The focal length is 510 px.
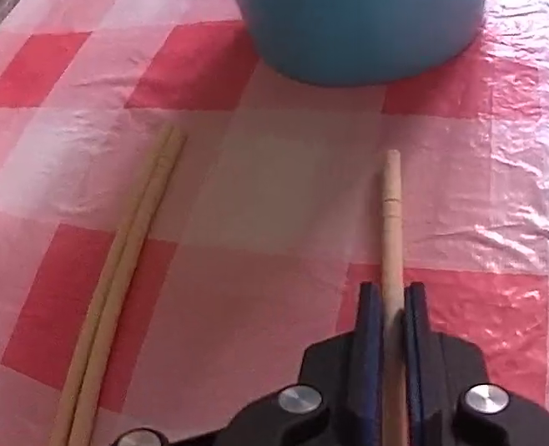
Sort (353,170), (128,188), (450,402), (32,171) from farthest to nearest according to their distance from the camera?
(32,171) → (128,188) → (353,170) → (450,402)

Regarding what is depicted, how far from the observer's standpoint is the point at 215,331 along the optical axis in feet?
0.46

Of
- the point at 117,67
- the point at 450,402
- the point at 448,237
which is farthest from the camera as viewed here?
the point at 117,67

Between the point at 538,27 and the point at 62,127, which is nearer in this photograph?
the point at 538,27

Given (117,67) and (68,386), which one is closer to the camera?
(68,386)

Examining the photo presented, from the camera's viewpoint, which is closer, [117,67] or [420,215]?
[420,215]

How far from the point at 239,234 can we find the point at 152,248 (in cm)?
3.0

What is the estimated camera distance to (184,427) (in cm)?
12.7

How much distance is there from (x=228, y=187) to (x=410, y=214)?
0.06 meters

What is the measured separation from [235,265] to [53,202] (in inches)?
3.36

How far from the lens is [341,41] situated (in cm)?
16.0

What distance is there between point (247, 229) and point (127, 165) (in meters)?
0.06

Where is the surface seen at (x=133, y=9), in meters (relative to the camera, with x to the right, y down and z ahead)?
(-0.080, -0.110, 0.252)

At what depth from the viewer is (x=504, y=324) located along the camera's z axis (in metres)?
0.12

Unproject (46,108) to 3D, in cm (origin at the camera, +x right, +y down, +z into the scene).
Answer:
(-11.0, -5.0, 22.2)

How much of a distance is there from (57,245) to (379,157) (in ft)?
0.38

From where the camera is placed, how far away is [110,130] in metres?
0.20

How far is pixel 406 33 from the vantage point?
6.18 inches

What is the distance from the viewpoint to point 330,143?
0.17 metres

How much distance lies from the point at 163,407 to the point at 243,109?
0.354ft

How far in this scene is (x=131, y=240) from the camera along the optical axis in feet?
0.54

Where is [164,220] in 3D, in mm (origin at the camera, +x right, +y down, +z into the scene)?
(-37, -1, 168)

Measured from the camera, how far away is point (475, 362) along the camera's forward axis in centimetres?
8.7
